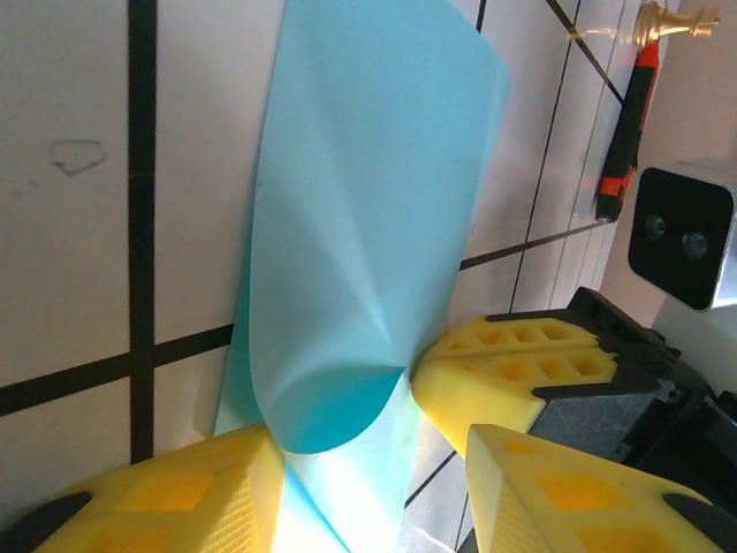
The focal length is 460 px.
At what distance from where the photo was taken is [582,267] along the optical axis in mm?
410

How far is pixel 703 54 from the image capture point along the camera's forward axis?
1.718 feet

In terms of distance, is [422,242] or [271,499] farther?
[422,242]

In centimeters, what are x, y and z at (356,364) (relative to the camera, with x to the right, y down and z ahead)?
(-0.3, 2.3, 12.3)

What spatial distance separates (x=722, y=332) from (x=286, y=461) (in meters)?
0.152

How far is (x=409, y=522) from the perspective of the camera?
0.644 feet

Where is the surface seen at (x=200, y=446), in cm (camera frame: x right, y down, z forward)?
(-2.9, 2.9, 7.9)

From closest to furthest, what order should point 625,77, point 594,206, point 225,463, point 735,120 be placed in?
point 225,463 → point 625,77 → point 594,206 → point 735,120

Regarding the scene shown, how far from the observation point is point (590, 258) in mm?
436

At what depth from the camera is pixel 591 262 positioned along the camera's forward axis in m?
0.451

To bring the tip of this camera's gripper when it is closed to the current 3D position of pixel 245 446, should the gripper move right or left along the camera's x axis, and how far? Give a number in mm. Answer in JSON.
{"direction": "left", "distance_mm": 22}

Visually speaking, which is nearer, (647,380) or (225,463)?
(225,463)

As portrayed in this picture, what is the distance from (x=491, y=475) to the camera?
7.8 centimetres

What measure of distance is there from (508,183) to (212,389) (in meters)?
0.147

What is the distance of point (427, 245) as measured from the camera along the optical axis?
140 millimetres

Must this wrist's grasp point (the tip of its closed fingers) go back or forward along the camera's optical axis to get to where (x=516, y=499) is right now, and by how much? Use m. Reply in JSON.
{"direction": "back", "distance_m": 0.028}

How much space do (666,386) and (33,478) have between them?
156mm

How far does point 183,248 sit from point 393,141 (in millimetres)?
60

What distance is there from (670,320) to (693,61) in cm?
51.8

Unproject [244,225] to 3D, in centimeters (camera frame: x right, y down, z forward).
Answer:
(-2.1, -0.9, 7.9)

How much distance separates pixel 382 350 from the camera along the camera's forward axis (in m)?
0.133

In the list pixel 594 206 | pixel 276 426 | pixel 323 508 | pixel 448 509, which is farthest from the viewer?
pixel 594 206

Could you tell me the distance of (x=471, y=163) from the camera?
0.493 feet

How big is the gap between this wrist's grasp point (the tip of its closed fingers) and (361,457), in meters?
0.049

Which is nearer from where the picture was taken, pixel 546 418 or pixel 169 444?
pixel 169 444

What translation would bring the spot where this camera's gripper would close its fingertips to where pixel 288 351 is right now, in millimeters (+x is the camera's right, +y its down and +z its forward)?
(-18, -19, 4)

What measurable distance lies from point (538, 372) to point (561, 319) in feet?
0.129
